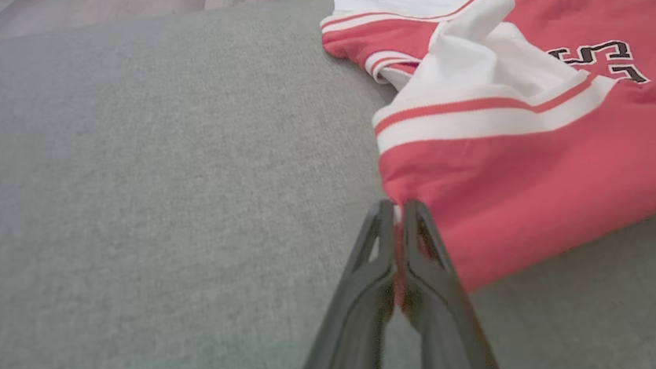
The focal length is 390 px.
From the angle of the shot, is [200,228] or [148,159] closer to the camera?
[200,228]

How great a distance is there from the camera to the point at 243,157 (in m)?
0.189

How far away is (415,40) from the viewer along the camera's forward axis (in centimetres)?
23.1

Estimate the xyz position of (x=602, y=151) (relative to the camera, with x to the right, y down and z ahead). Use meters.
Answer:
(0.112, -0.013, 0.140)

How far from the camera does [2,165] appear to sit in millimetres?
204

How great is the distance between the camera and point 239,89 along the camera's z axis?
0.233 meters

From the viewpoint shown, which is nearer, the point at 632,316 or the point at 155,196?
the point at 632,316

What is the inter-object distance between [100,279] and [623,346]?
184mm

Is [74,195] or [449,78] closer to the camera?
[449,78]

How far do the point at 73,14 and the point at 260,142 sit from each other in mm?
1615

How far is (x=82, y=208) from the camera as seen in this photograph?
0.580 feet

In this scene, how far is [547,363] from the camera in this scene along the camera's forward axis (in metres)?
0.114

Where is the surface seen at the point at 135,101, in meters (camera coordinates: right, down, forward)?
(-0.106, -0.046, 0.233)

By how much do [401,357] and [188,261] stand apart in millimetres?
85

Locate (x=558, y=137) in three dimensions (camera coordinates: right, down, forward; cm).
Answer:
(9.4, -2.0, 14.3)

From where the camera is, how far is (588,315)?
122 mm

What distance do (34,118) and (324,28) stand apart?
173mm

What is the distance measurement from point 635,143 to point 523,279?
0.079 metres

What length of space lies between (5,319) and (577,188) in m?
0.201

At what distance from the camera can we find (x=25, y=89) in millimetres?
262

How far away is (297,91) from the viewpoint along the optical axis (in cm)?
22.6

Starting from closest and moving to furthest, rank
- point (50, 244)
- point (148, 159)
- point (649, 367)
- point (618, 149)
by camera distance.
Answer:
point (649, 367), point (618, 149), point (50, 244), point (148, 159)

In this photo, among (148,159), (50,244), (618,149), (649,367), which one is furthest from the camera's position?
(148,159)
